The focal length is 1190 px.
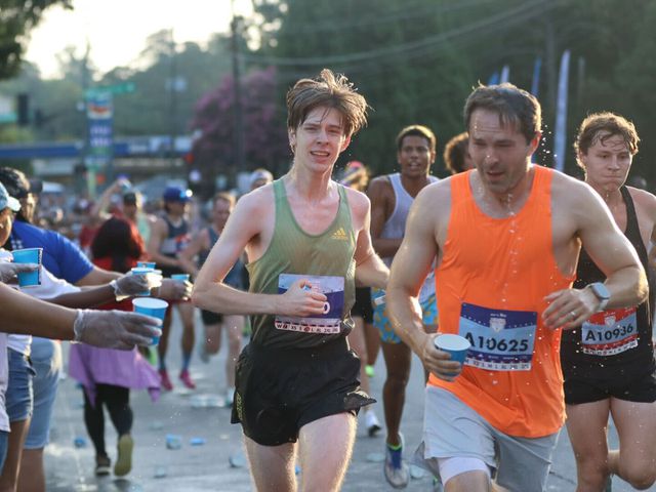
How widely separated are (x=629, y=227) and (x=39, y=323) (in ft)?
10.4

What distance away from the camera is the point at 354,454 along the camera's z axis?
8.77 meters

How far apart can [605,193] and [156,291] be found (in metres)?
2.26

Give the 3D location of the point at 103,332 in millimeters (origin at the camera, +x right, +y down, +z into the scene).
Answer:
(-669, 258, 3533)

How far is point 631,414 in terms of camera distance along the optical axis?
564 cm

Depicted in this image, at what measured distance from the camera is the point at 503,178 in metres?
4.42

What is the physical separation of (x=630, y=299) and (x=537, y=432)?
611 mm

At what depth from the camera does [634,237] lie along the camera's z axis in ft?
19.0

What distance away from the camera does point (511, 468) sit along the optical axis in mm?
4566

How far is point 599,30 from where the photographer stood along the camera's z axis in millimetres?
46594

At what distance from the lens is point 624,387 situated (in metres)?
5.66

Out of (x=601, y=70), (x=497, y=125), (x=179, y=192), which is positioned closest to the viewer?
(x=497, y=125)

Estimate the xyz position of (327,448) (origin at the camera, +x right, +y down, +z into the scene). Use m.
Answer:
(0.00, 0.82, 4.79)

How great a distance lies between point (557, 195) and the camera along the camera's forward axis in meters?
4.49

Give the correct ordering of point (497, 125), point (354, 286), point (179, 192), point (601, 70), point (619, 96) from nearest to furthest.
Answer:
point (497, 125), point (354, 286), point (179, 192), point (619, 96), point (601, 70)

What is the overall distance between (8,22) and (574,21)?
30755mm

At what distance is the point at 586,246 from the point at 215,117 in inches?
2673

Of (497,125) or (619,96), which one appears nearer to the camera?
(497,125)

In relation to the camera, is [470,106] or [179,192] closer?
[470,106]

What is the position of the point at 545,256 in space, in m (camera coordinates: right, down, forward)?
(0.81, 0.04, 4.42)

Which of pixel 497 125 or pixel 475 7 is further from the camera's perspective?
pixel 475 7

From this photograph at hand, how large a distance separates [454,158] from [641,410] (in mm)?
3398

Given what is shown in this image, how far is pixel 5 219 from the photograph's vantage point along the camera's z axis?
4.90 meters
